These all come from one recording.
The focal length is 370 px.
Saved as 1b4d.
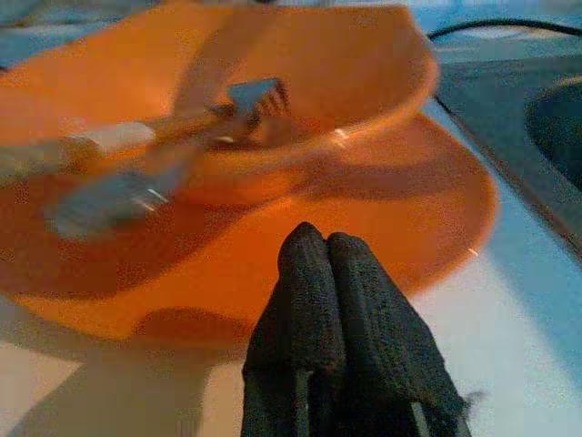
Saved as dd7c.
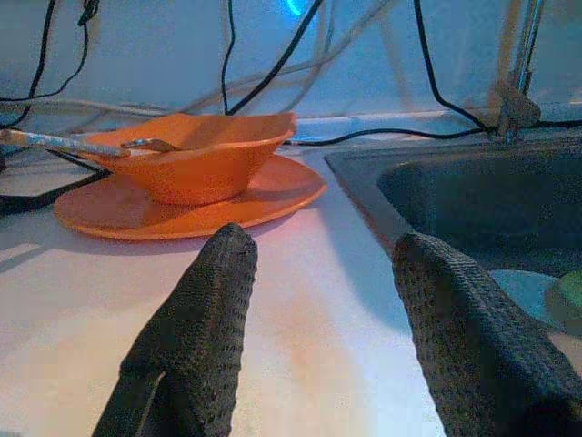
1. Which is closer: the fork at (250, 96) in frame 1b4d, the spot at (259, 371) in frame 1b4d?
The spot at (259, 371) in frame 1b4d
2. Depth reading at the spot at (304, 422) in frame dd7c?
13.2 centimeters
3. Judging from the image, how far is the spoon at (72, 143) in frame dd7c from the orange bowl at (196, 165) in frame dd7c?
8.1 centimeters
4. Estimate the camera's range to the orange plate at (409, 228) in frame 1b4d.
15.5 centimeters
